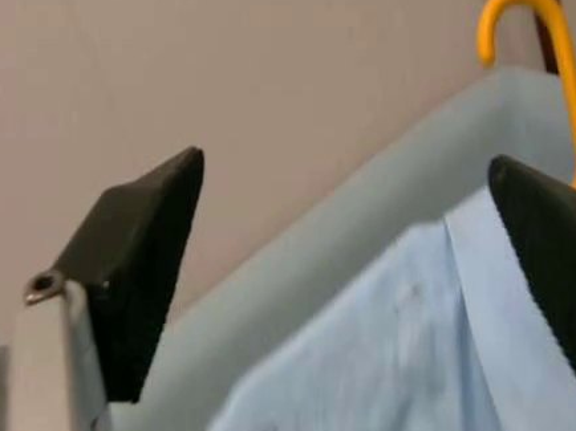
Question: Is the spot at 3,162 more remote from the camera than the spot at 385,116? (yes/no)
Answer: no

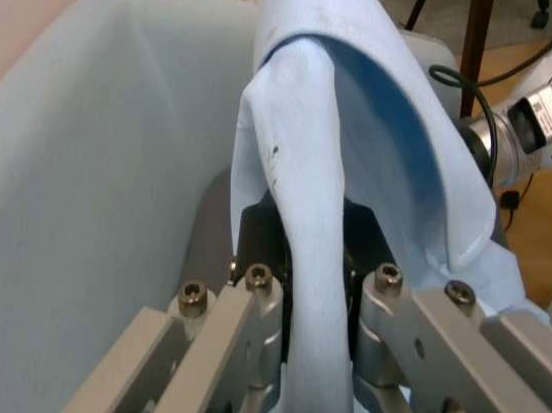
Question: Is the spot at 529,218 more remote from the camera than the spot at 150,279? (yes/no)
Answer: yes

